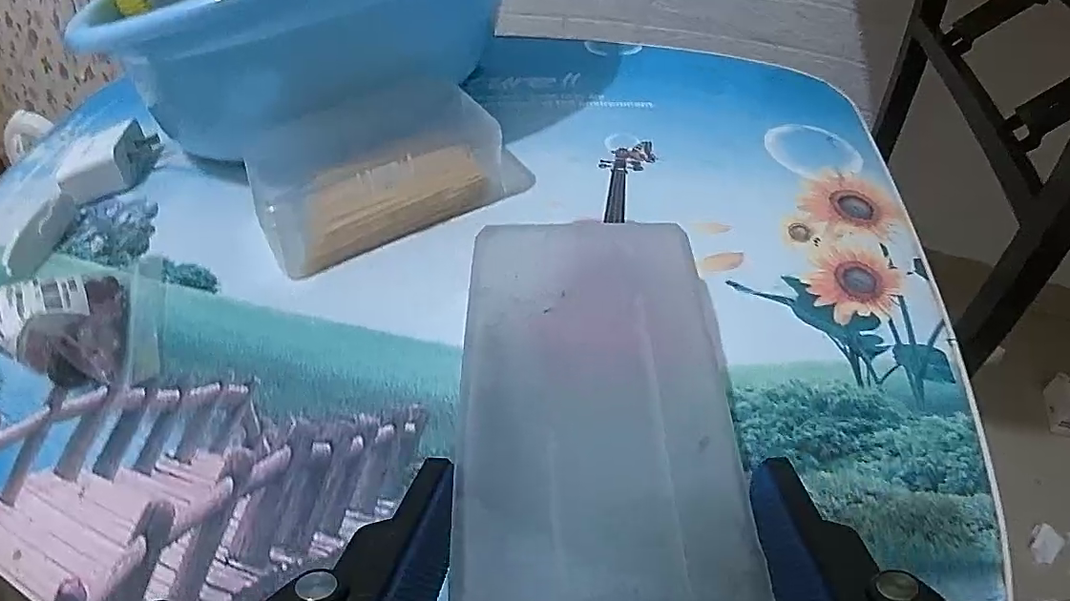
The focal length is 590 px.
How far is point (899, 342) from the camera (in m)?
0.175
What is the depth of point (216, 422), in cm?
14.3
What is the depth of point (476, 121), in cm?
20.0
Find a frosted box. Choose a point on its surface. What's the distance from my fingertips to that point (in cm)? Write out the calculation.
Where the fingertips would meet: pixel (604, 482), depth ≈ 12.9 cm
Frosted box: pixel (597, 431), depth ≈ 13.8 cm
Forward = object depth − fingertip depth = 13.8 − 12.9 = 0.9 cm
Right of the fingertips ≈ -0.2 cm
Down from the fingertips ≈ -1.0 cm
Total distance = √(forward² + right² + down²) = √(0.9² + (-0.2)² + (-1.0)²) = 1.4 cm
